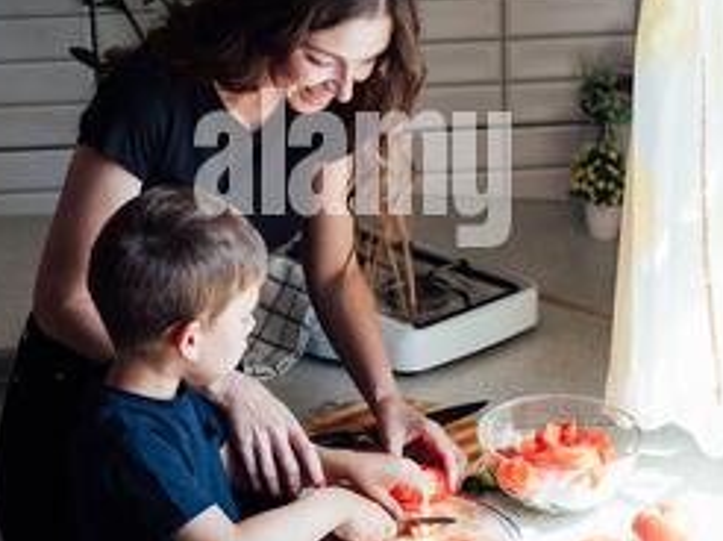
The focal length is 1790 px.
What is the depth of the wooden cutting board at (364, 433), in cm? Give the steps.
Endpoints: (309, 428), (475, 428)
Real size: about 19.4 cm
Apparent size = 475 - 309 = 166 px
Distance = focal length * real size / apparent size = 1790 * 19.4 / 166 = 209.2 cm
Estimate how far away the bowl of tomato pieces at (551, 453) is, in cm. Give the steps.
Endpoints: (477, 443), (639, 443)
Real size: about 17.2 cm
Apparent size = 639 - 477 = 162 px
Distance = focal length * real size / apparent size = 1790 * 17.2 / 162 = 190.0 cm
